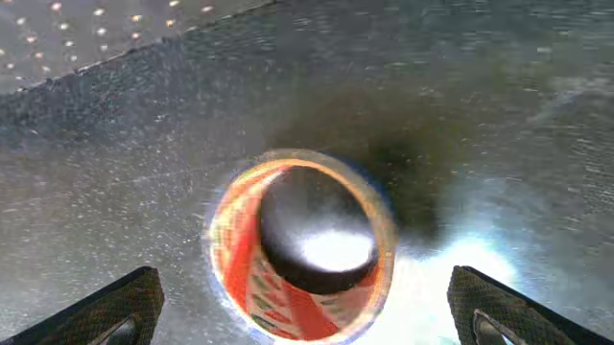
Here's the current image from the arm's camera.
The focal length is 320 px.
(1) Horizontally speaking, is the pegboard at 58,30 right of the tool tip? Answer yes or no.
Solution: no
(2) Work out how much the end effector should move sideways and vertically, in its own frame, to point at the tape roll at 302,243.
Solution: 0.3 centimeters left; 5.2 centimeters down
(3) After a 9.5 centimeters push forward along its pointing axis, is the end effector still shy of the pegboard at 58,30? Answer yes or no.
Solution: yes
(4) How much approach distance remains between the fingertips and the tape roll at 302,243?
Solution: 7.4 centimeters
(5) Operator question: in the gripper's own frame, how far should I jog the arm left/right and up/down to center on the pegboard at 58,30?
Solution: 15.1 centimeters left; 6.2 centimeters up
